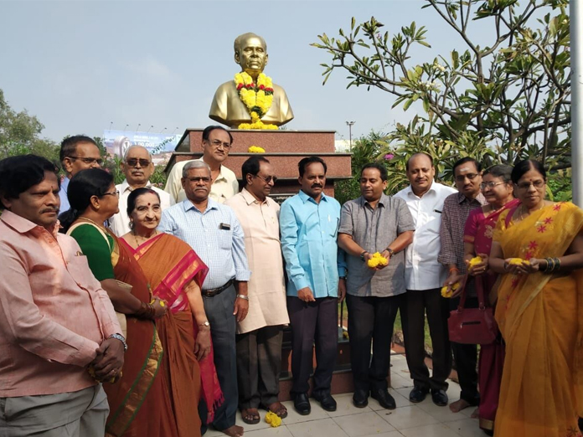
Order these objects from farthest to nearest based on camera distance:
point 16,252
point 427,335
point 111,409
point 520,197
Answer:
point 427,335
point 520,197
point 111,409
point 16,252

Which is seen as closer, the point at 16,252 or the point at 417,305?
the point at 16,252

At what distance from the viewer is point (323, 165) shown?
3887 millimetres

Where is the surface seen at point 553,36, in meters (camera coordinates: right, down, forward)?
(3.22, -2.24, 5.82)

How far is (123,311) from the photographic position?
2.38 m

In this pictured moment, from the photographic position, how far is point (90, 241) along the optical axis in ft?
7.21

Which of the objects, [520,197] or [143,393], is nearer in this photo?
[143,393]

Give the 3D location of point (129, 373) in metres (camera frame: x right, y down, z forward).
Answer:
(-0.83, 0.80, 2.43)

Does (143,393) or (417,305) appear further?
(417,305)

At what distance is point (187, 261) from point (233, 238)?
59 centimetres

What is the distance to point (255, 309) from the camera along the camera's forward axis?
3617 mm

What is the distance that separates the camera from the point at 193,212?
3.37m

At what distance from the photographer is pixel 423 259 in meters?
3.89

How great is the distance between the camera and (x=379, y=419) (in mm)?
3652

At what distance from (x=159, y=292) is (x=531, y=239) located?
7.58 feet

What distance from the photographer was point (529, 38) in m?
5.99

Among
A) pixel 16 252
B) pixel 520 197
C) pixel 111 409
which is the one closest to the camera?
pixel 16 252

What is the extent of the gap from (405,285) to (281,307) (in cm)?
104

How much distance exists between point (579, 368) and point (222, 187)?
9.84ft

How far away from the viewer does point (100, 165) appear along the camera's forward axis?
3350mm

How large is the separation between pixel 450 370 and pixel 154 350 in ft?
8.40

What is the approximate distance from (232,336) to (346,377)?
52.2 inches

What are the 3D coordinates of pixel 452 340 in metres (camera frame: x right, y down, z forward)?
(1.17, 0.89, 3.45)
